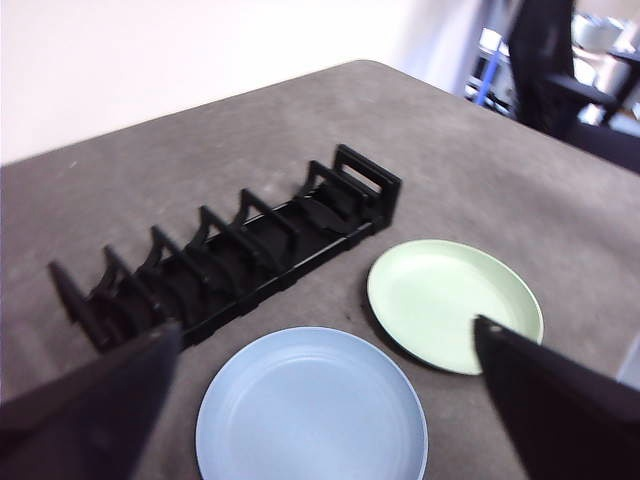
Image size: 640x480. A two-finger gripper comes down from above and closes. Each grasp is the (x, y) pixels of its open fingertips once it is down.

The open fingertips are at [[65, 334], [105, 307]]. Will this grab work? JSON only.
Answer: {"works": true}

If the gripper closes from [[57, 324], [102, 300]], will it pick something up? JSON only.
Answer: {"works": true}

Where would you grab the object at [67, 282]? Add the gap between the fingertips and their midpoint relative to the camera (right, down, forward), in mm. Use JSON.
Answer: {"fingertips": [[65, 327], [103, 309]], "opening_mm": 35, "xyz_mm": [-230, 74, 433]}

